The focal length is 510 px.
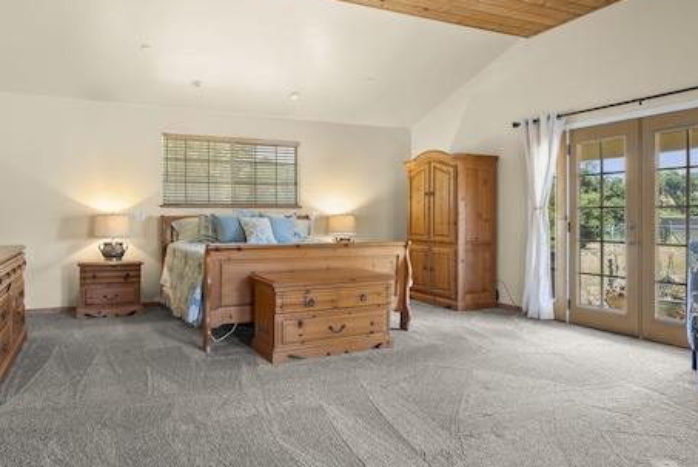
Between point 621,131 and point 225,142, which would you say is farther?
point 225,142

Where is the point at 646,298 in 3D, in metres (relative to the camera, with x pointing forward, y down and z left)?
(4.68, 0.56, -2.60)

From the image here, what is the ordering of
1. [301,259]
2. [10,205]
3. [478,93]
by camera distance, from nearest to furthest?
[301,259] < [10,205] < [478,93]

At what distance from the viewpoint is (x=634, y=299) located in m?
4.77

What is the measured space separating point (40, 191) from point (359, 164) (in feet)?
13.1

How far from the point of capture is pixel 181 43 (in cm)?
488

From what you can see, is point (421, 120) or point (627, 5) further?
point (421, 120)

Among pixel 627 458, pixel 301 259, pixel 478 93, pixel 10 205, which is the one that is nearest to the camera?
pixel 627 458

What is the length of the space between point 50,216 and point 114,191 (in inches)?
28.5

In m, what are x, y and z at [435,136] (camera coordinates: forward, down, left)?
(7.02, -1.33, -1.16)

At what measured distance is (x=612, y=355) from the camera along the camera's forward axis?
4147 mm

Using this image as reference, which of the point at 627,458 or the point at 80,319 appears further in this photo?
the point at 80,319

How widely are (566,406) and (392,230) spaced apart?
4.63 m

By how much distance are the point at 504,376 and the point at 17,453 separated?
2833 mm

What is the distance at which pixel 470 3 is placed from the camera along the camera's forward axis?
187 inches

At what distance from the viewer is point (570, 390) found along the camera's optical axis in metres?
3.28

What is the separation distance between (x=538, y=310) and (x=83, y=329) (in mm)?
4523

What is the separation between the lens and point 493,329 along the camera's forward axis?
4.98 meters

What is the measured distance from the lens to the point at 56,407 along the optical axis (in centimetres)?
281

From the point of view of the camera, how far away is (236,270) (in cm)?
414

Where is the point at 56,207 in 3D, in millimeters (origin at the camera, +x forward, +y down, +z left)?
(5480, -291, 3246)

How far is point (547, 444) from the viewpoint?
251 centimetres

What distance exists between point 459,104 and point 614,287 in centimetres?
286
